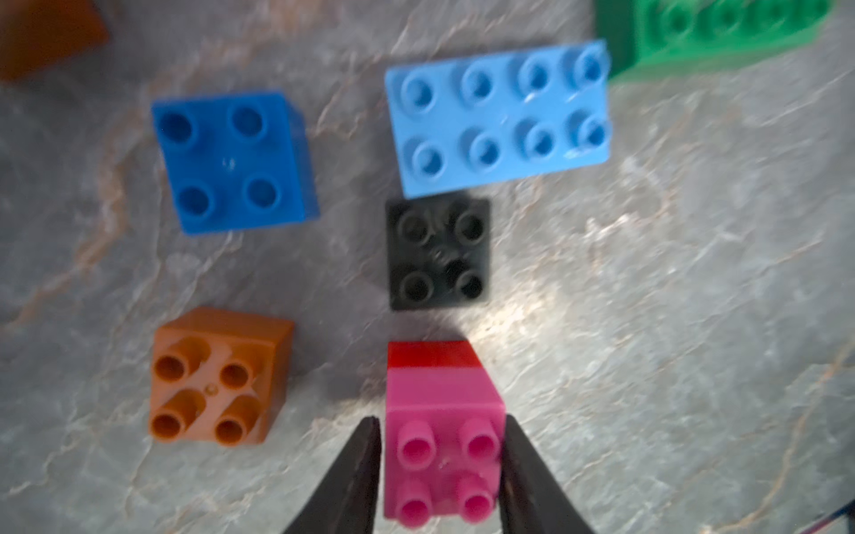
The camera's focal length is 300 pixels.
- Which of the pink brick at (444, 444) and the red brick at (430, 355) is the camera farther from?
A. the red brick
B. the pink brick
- A
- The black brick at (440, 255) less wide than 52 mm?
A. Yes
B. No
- A
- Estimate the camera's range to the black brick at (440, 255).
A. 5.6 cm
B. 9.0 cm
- B
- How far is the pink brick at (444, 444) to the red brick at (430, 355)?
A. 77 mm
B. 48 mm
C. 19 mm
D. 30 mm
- D
